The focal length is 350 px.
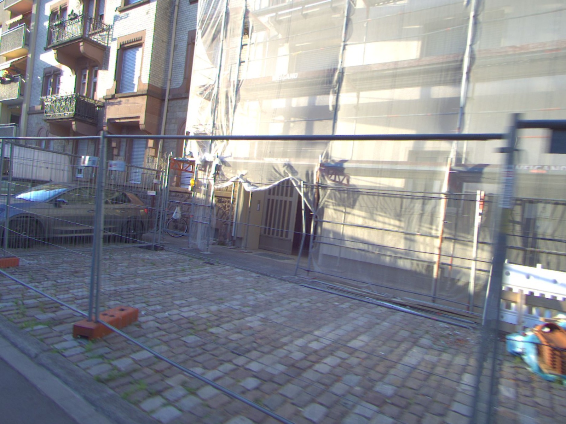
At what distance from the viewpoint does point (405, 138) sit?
1893 mm

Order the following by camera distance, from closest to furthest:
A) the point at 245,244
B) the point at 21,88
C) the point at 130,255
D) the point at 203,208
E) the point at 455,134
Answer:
the point at 455,134
the point at 130,255
the point at 203,208
the point at 245,244
the point at 21,88

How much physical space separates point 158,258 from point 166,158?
21.0 ft

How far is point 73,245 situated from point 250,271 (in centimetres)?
438

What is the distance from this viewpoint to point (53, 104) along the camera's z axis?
16.8 meters

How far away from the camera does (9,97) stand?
21301mm

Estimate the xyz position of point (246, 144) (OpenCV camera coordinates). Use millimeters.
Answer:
(-1111, -2006, 10885)

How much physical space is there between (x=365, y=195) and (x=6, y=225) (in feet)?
23.4

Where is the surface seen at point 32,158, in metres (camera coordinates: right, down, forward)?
(-8.63, -1.77, 12.56)

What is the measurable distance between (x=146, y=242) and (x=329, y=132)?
26.0 ft

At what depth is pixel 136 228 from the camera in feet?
27.7

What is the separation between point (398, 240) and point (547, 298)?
11.5 ft

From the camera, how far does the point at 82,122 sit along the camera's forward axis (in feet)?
52.5

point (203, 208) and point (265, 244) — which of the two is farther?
point (265, 244)

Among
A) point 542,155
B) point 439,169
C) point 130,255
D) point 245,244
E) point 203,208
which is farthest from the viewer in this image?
point 245,244

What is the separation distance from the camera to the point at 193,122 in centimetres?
1041

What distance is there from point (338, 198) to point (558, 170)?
15.5ft

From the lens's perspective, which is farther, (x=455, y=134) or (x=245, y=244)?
(x=245, y=244)

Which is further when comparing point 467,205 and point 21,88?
point 21,88

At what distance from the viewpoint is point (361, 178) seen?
8.73m

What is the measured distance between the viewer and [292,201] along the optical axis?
423 inches

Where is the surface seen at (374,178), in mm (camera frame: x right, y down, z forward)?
(2240, -788, 8445)

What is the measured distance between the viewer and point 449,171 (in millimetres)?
5922
